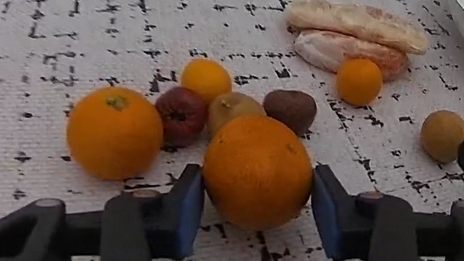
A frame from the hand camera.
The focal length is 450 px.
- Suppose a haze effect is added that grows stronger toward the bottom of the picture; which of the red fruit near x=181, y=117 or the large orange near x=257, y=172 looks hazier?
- The large orange
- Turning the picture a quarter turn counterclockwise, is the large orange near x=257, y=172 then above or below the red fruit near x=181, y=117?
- Above
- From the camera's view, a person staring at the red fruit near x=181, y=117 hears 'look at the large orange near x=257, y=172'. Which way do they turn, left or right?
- Right
